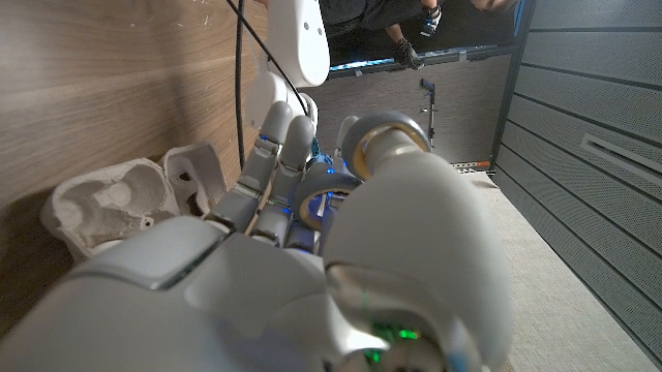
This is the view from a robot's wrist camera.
camera-to-grey carton distance (m): 0.215
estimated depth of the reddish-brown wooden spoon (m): reddish-brown wooden spoon not visible
